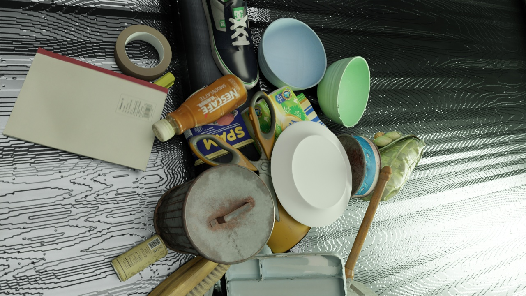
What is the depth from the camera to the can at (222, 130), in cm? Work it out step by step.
Edges: (194, 164), (253, 139)
Physical size across the line of sight ≈ 11.7 cm
Apparent size = √((253 − 194)² + (164 − 139)²) = 64 px
Focal length ≈ 380 px
Distance from the camera = focal length × physical size / apparent size = 380 × 11.7 / 64 = 69.5 cm
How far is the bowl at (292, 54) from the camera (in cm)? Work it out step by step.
Edges: (292, 18), (292, 90)
Physical size across the line of sight ≈ 14.9 cm
Apparent size = 90 − 18 = 72 px
Distance from the camera = focal length × physical size / apparent size = 380 × 14.9 / 72 = 78.6 cm
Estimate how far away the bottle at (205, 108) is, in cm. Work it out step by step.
Edges: (155, 135), (243, 83)
Physical size across the line of sight ≈ 16.8 cm
Apparent size = √((243 − 155)² + (135 − 83)²) = 102 px
Distance from the camera = focal length × physical size / apparent size = 380 × 16.8 / 102 = 62.6 cm
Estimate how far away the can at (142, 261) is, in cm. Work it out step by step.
Edges: (115, 271), (163, 242)
Physical size across the line of sight ≈ 8.9 cm
Apparent size = √((163 − 115)² + (271 − 242)²) = 56 px
Distance from the camera = focal length × physical size / apparent size = 380 × 8.9 / 56 = 60.4 cm
